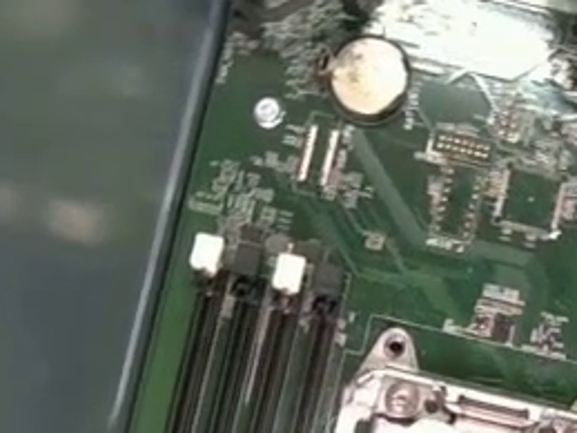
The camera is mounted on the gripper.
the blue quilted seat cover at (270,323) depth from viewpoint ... Blue quilted seat cover not visible.
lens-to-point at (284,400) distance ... 22.7 centimetres.
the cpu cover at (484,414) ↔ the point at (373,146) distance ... 7.5 centimetres.
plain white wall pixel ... Not visible.
